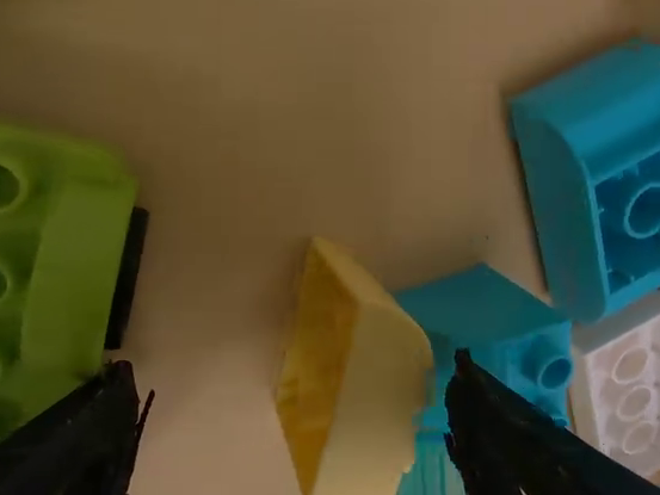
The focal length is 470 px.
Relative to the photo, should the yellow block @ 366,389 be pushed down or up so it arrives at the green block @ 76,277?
Up.
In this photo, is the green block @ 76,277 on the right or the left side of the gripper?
Left.
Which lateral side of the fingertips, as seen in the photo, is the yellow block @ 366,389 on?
Right.
